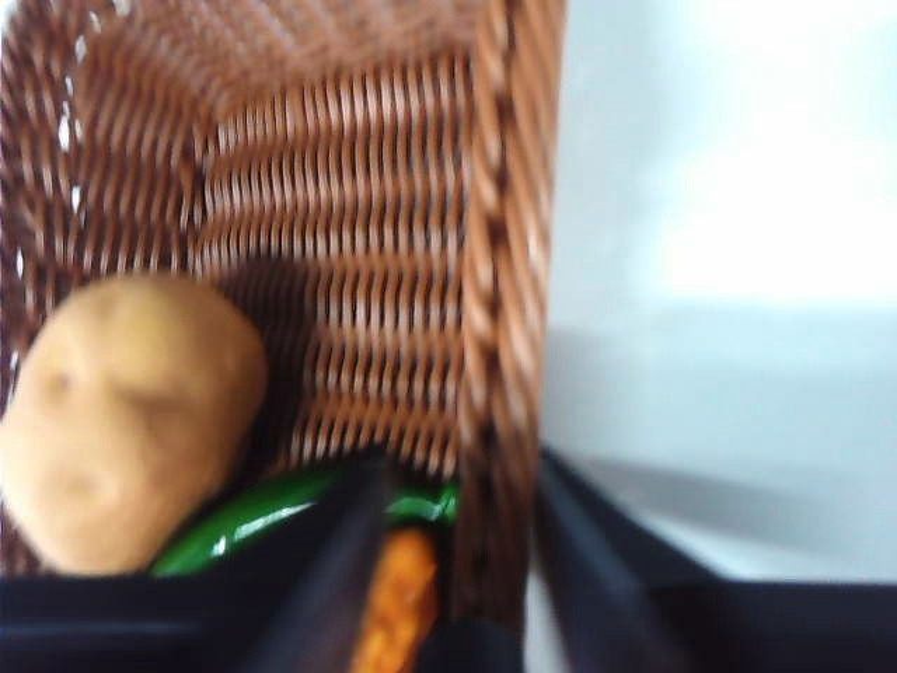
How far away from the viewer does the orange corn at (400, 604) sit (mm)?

The camera is 147 millimetres from the orange corn at (400, 604).

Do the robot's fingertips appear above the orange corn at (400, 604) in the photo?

Yes.

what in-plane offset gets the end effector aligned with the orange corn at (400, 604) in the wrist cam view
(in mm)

You'd go 15 millimetres to the left and 40 millimetres down.

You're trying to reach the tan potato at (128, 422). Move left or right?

Left, I think.

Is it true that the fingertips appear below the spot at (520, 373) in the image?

Yes.

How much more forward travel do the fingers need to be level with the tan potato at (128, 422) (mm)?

44 millimetres ahead.

